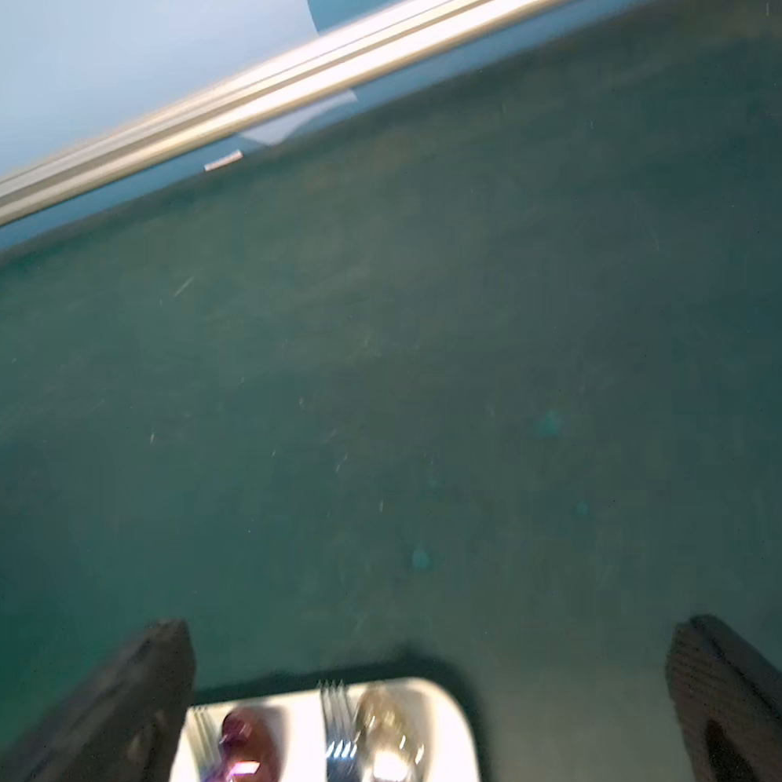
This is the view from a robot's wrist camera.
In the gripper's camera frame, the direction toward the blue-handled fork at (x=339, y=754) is down.
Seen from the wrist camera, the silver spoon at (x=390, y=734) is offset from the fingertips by 2.3 cm left.
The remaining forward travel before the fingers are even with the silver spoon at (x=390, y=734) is 13.1 cm.
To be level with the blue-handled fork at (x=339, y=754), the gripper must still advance 12.8 cm.
